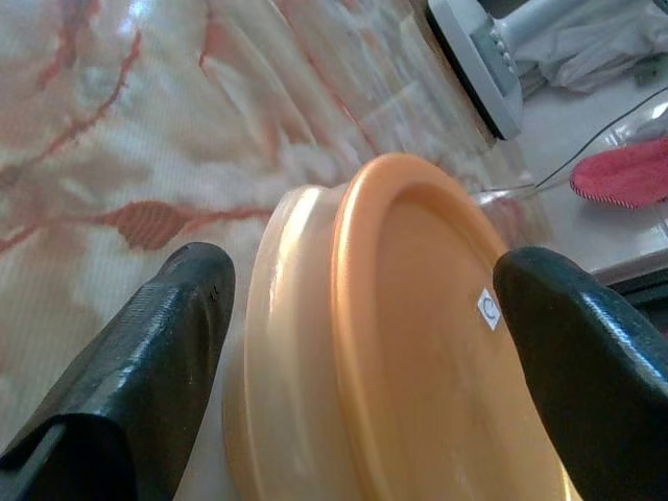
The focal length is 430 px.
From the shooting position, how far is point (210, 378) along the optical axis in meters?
0.089

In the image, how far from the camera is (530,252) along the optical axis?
0.311 feet

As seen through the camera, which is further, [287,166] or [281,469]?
[287,166]

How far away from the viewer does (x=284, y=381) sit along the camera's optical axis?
0.275 feet

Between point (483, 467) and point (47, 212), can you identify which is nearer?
point (47, 212)

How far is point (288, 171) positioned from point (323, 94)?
7.9 cm

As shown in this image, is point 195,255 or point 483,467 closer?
point 195,255

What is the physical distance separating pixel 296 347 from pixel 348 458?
0.88 inches

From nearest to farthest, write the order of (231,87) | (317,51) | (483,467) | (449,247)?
(483,467), (449,247), (231,87), (317,51)

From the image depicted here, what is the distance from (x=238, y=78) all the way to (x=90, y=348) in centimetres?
14.8

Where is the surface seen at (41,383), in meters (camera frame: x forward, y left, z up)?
(0.085, 0.060, -0.027)

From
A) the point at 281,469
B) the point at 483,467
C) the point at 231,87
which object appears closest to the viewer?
the point at 281,469

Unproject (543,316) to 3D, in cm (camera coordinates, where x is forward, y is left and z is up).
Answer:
(8.1, -3.9, -1.3)

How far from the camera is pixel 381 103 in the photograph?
0.305m

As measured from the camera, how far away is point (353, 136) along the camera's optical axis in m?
0.249

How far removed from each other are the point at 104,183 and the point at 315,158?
0.108 meters

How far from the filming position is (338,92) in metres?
0.256

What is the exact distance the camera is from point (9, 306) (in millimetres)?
87

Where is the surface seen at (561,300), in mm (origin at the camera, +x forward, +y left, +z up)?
(76, -40, -9)

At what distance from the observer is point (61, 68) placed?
0.119 m

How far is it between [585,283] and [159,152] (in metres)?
0.122

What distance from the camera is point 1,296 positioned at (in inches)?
3.40

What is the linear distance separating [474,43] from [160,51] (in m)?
0.514
